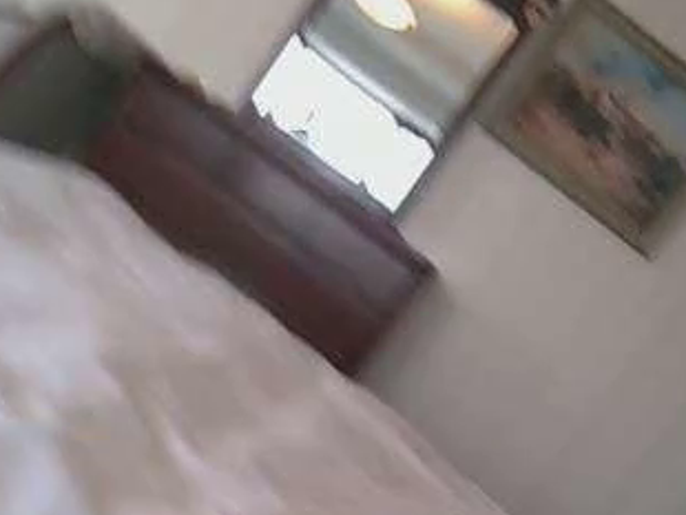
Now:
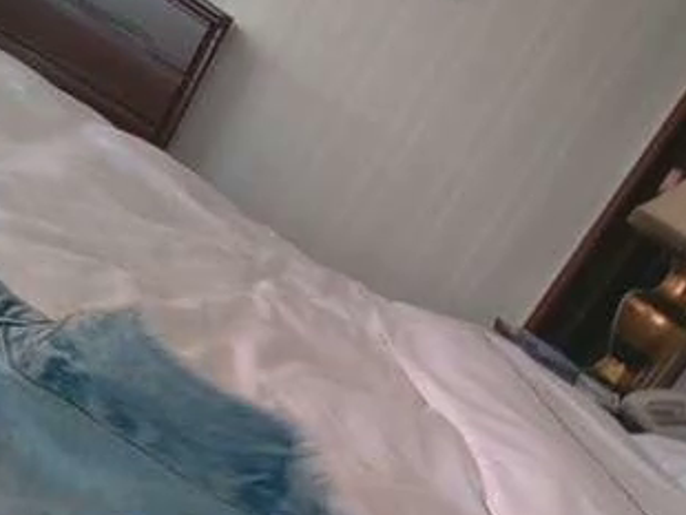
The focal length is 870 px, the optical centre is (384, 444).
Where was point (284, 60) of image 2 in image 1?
[476, 307]
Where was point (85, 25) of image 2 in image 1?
[302, 265]
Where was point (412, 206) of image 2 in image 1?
[587, 453]
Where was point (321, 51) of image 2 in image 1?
[513, 301]
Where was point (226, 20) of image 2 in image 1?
[430, 270]
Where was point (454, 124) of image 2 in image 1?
[638, 378]
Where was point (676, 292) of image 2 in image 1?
out of view
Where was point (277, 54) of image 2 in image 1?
[471, 300]
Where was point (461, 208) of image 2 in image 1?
[637, 460]
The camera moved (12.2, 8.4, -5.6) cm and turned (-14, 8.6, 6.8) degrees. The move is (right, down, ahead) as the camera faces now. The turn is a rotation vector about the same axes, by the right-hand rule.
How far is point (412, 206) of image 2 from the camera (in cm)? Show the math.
In image 1: (587, 453)
Lens distortion: small
Corrected for the turn = (587, 453) rotated by (14, -8.6, -6.8) degrees = (444, 222)
Parallax in x = 444 − 412 = 32 px
Pixels from centre = 444 − 384 = 60 px
Depth = (focal length × move right − pixels from centre × move ahead) / parallax = (870 × 12.2 − 60 × (-5.6)) / 32 = (10614 − (-336)) / 32 = 10950 / 32 = 342.2 cm
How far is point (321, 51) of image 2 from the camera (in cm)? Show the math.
In image 1: (513, 301)
Lens distortion: small
Corrected for the turn = (513, 301) rotated by (14, -8.6, -6.8) degrees = (354, 64)
Parallax in x = 354 − 321 = 33 px
Pixels from centre = 354 − 384 = -30 px
Depth = (focal length × move right − pixels from centre × move ahead) / parallax = (870 × 12.2 − (-30) × (-5.6)) / 33 = (10614 − 168) / 33 = 10446 / 33 = 316.5 cm
